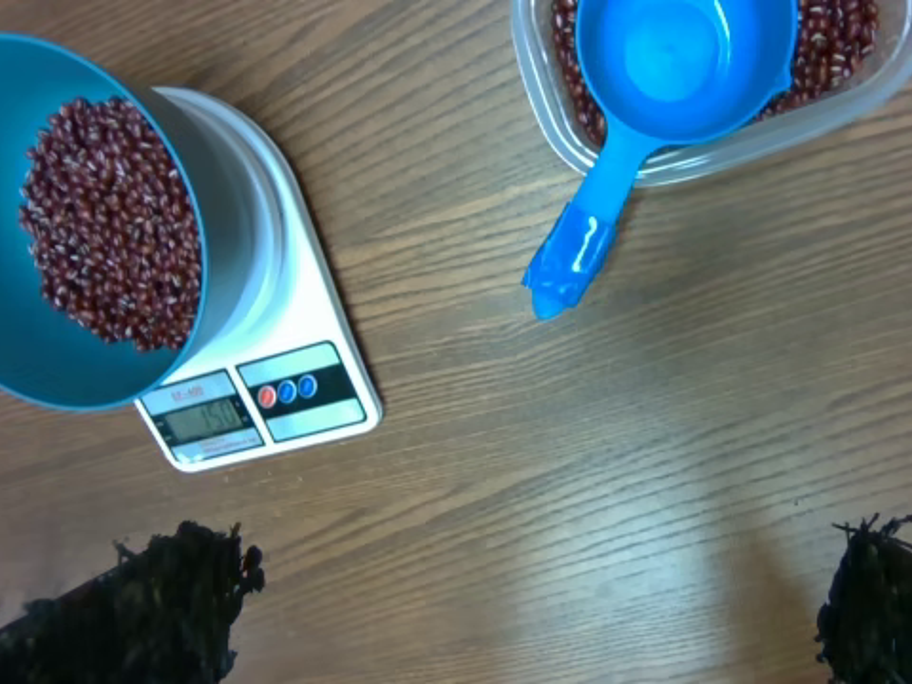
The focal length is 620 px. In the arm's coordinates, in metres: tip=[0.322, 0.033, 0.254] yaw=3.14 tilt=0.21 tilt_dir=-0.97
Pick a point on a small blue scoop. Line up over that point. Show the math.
Small blue scoop: pixel (684, 57)
Spot straight below the gripper: (601, 285)
Offset right in the image ≈ 0.035 m
Offset up in the image ≈ 0.109 m
Image right, in the arm's axes = (cos(yaw), sin(yaw)) = (cos(3.14), sin(3.14)) = (-1.000, 0.002)
Image up, in the arm's axes = (-sin(yaw), cos(yaw)) = (-0.002, -1.000)
Move = offset right × image right + offset up × image up = 0.035 × (-1.000, 0.002) + 0.109 × (-0.002, -1.000) = (-0.035, -0.109) m
Goal = tip + move = (0.322, 0.033) + (-0.035, -0.109) = (0.287, -0.076) m
Length of the move = √((-0.035)² + (-0.109)²) = 0.114 m
Lined up before moving (within 0.02 m)? 0.114 ≥ 0.02, so no
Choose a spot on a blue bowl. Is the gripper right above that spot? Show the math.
Blue bowl: pixel (12, 76)
Spot straight below the gripper: (601, 285)
Offset right in the image ≈ -0.272 m
Offset up in the image ≈ 0.104 m
Image right, in the arm's axes = (cos(yaw), sin(yaw)) = (cos(3.14), sin(3.14)) = (-1.000, 0.002)
Image up, in the arm's axes = (-sin(yaw), cos(yaw)) = (-0.002, -1.000)
Move = offset right × image right + offset up × image up = -0.272 × (-1.000, 0.002) + 0.104 × (-0.002, -1.000) = (0.272, -0.105) m
Goal = tip + move = (0.322, 0.033) + (0.272, -0.105) = (0.594, -0.072) m
Length of the move = √(0.272² + (-0.105)²) = 0.292 m
Lined up (within 0.02 m)? 0.292 ≥ 0.02, so no
